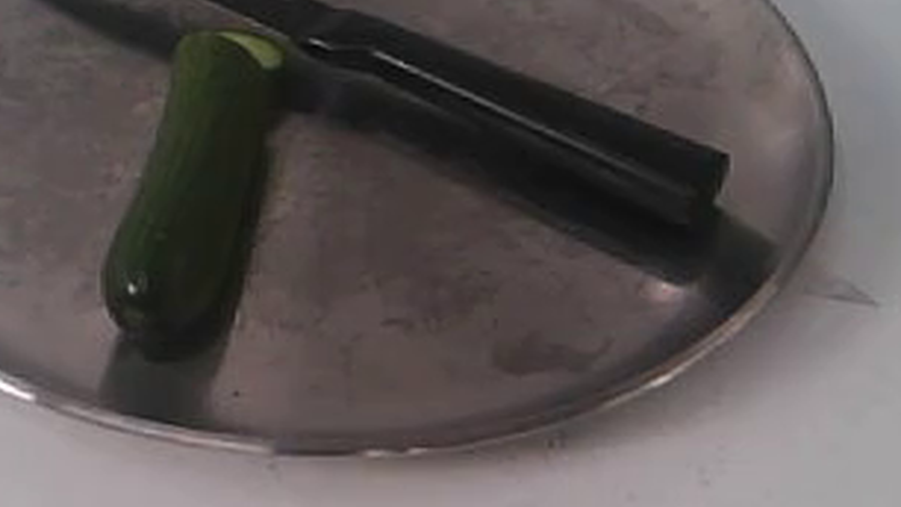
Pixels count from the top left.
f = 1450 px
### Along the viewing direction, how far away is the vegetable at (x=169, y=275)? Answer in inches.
12.1

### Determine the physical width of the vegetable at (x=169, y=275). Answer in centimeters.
2.8

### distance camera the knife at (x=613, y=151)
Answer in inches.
13.7

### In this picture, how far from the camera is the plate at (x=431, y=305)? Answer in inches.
12.6

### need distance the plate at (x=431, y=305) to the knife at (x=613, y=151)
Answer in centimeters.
6.3

